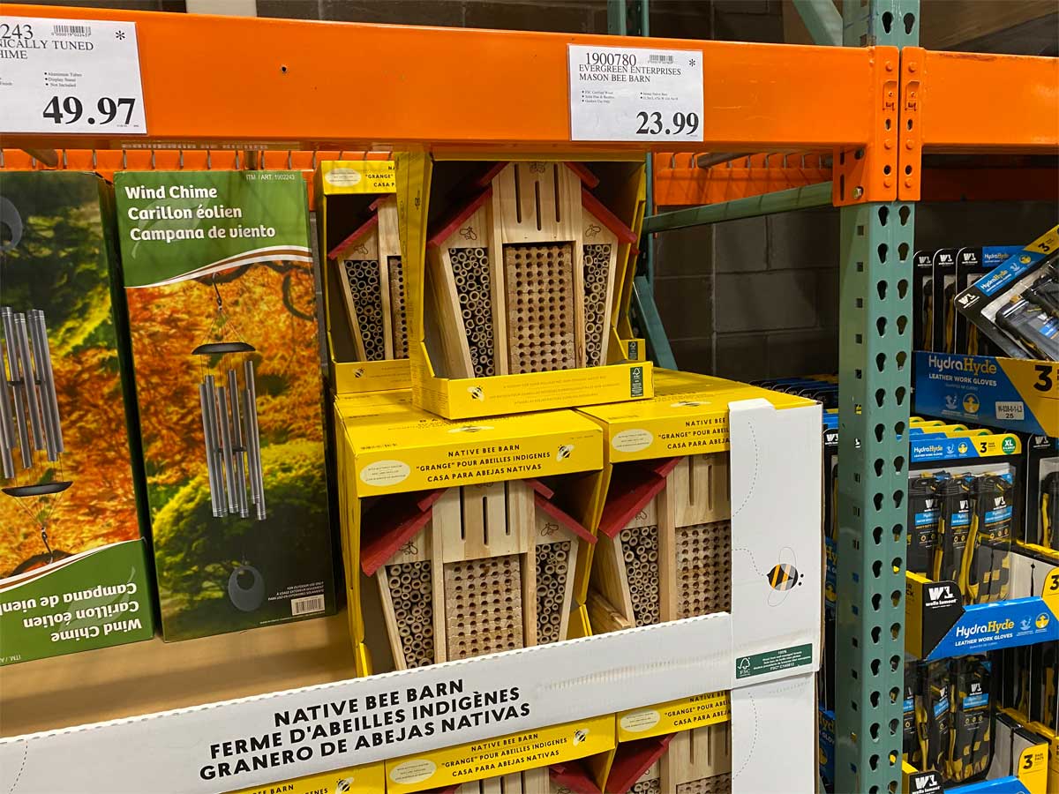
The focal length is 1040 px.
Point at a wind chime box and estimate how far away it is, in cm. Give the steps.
Pixel: (229, 397)
Opposite edges: (206, 171), (248, 625)
Apparent size = √((248 - 206)² + (625 - 171)²) = 456 px
Physical size ≈ 67.4 cm
Distance = focal length · physical size / apparent size = 1040 · 67.4 / 456 = 153.7 cm
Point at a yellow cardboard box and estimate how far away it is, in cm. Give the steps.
Pixel: (439, 467)
Opposite edges: (338, 494), (598, 427)
Apparent size = √((598 - 338)² + (494 - 427)²) = 268 px
Physical size ≈ 33.1 cm
Distance = focal length · physical size / apparent size = 1040 · 33.1 / 268 = 128.4 cm
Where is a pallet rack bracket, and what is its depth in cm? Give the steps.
Pixel: (911, 125)
Opposite edges: (909, 200), (912, 47)
Apparent size = √((912 - 909)² + (200 - 47)²) = 153 px
Physical size ≈ 20.5 cm
Distance = focal length · physical size / apparent size = 1040 · 20.5 / 153 = 139.3 cm
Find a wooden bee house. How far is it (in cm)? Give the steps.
Pixel: (471, 568)
Opposite edges: (378, 583), (592, 541)
Apparent size = √((592 - 378)² + (583 - 541)²) = 218 px
Physical size ≈ 27.8 cm
Distance = focal length · physical size / apparent size = 1040 · 27.8 / 218 = 132.6 cm
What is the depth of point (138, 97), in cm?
111.3
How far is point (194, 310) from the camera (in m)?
1.51
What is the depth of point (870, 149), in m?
1.39
